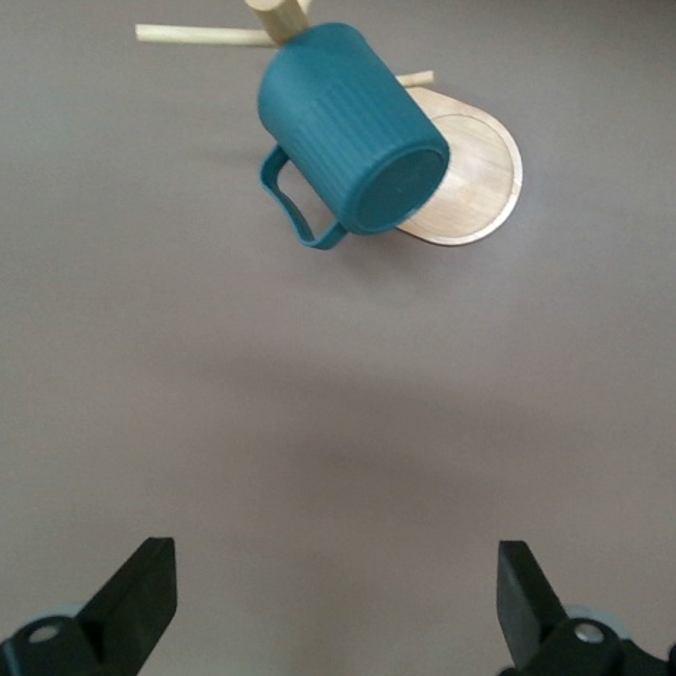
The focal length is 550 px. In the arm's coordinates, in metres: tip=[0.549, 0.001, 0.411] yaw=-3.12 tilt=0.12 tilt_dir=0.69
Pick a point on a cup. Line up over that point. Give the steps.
Cup: at (338, 113)
Where the gripper would land: (400, 339)
Error right in the image ≈ -0.020 m
Error up in the image ≈ 0.164 m
Image right, in the arm's axes = (cos(yaw), sin(yaw)) = (cos(-3.12), sin(-3.12)) = (-1.000, -0.022)
Image up, in the arm's axes = (-sin(yaw), cos(yaw)) = (0.022, -1.000)
Move = error right × image right + error up × image up = -0.020 × (-1.000, -0.022) + 0.164 × (0.022, -1.000) = (0.024, -0.164) m
Target = tip + move = (0.549, 0.001) + (0.024, -0.164) = (0.573, -0.163) m
Distance to move = √(0.024² + (-0.164)²) = 0.166 m
Lined up before moving (within 0.02 m)? 0.166 ≥ 0.02, so no
